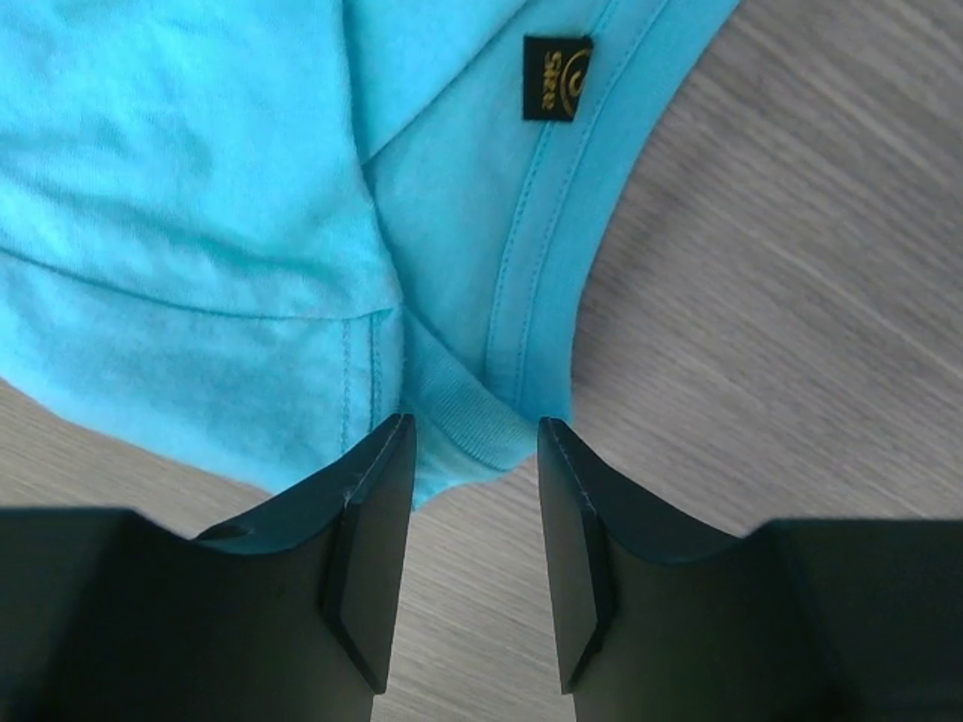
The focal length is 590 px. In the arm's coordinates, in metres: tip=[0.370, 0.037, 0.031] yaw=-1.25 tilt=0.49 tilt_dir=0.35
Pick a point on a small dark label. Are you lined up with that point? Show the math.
Small dark label: at (557, 60)
Where the gripper would land: (473, 424)
Gap right in the picture ≈ 0.018 m
Gap up in the picture ≈ 0.085 m
Picture right, in the arm's axes = (cos(yaw), sin(yaw)) = (cos(-1.25), sin(-1.25)) = (0.315, -0.949)
Picture up, in the arm's axes = (-sin(yaw), cos(yaw)) = (0.949, 0.315)
Move = gap right × picture right + gap up × picture up = 0.018 × (0.315, -0.949) + 0.085 × (0.949, 0.315) = (0.086, 0.010) m
Target = tip + move = (0.370, 0.037) + (0.086, 0.010) = (0.456, 0.047) m
Distance to move = √(0.086² + 0.010²) = 0.087 m
Lined up (within 0.02 m)? 0.087 ≥ 0.02, so no
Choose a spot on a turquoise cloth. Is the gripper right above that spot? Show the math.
Turquoise cloth: at (292, 224)
Where the gripper would land: (473, 424)
Gap right in the picture ≈ -0.040 m
Gap up in the picture ≈ 0.052 m
Picture right, in the arm's axes = (cos(yaw), sin(yaw)) = (cos(-1.25), sin(-1.25)) = (0.315, -0.949)
Picture up, in the arm's axes = (-sin(yaw), cos(yaw)) = (0.949, 0.315)
Move = gap right × picture right + gap up × picture up = -0.040 × (0.315, -0.949) + 0.052 × (0.949, 0.315) = (0.037, 0.054) m
Target = tip + move = (0.370, 0.037) + (0.037, 0.054) = (0.407, 0.091) m
Distance to move = √(0.037² + 0.054²) = 0.065 m
Lined up (within 0.02 m)? 0.065 ≥ 0.02, so no
